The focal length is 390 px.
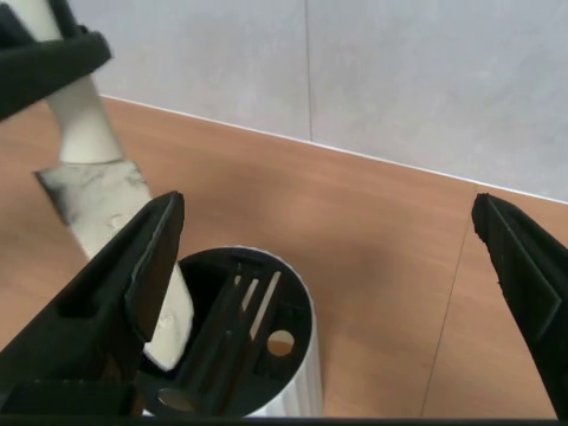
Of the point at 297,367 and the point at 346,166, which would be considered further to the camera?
the point at 346,166

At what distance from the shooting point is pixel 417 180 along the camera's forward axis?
64.0 centimetres

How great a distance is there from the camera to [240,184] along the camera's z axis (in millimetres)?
693

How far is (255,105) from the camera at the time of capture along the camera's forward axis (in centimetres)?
74.7

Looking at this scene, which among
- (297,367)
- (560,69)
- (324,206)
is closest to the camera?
(297,367)

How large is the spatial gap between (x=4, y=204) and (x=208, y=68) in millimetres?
462

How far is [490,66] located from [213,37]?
0.454 metres

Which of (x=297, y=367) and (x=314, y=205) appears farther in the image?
(x=314, y=205)

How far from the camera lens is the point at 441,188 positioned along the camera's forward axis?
2.029 ft

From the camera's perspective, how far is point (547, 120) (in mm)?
498

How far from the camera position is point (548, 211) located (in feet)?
1.838

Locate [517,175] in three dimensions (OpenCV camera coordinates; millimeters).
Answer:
(360, -58, 572)

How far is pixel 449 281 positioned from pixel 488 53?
301 millimetres

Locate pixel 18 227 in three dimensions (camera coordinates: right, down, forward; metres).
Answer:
(-0.461, 0.026, 0.687)

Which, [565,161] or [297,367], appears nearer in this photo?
[297,367]

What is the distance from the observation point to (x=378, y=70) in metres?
0.570

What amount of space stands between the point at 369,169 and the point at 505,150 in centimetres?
21.6

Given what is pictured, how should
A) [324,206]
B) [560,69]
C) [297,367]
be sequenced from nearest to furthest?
[297,367], [560,69], [324,206]

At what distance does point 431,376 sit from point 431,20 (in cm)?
44.1

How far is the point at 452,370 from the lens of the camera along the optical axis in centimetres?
42.4

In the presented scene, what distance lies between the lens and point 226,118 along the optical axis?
81.4cm

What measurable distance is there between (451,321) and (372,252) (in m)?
0.140

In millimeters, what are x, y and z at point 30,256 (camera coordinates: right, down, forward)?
(-407, 69, 634)
